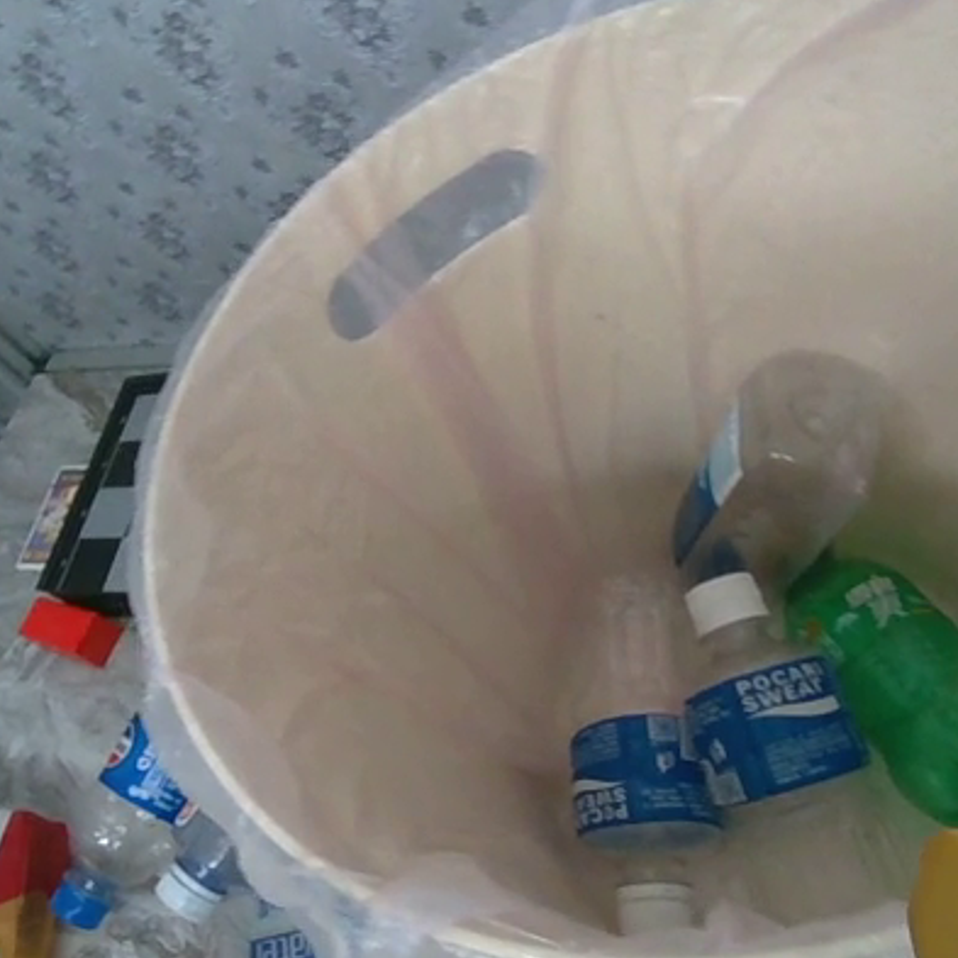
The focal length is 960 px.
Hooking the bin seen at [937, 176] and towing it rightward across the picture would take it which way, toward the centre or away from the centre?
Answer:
Away from the centre
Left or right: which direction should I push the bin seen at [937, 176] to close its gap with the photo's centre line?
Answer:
Left
